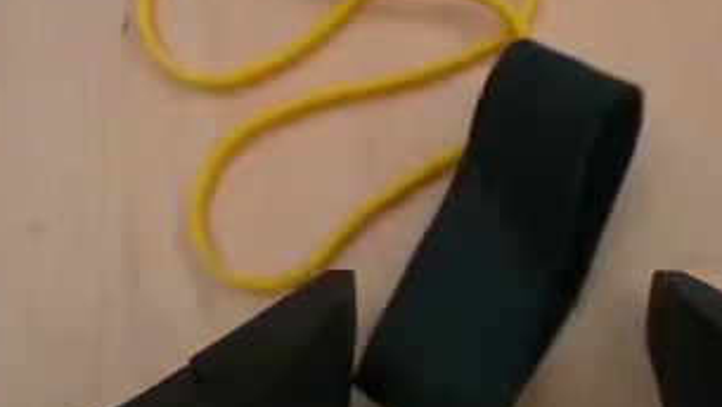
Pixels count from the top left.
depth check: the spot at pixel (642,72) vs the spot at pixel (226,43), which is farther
spot at pixel (226,43)
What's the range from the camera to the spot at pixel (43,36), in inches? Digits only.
6.1
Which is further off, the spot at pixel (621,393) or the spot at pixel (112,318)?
spot at pixel (112,318)
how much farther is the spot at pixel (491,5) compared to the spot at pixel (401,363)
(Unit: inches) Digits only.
1.0
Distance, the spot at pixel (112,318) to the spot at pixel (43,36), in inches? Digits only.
2.4
